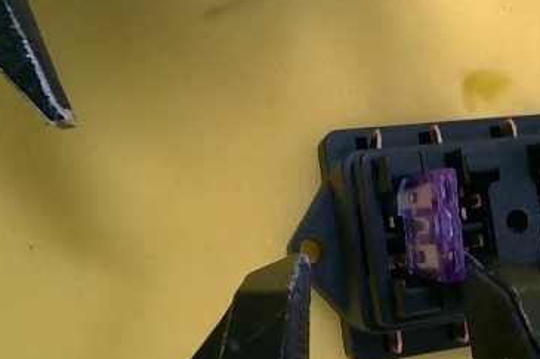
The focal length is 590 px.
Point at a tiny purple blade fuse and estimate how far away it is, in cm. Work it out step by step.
Pixel: (429, 225)
Endpoints: (425, 171), (437, 281)
Size in the image = sqrt((437 - 425)^2 + (281 - 171)^2) = 111 px
Physical size: about 2.2 cm
Distance = focal length * physical size / size in the image = 590 * 2.2 / 111 = 11.7 cm
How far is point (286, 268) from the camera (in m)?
0.098
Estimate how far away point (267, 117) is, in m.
0.138
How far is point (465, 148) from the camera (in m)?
0.124
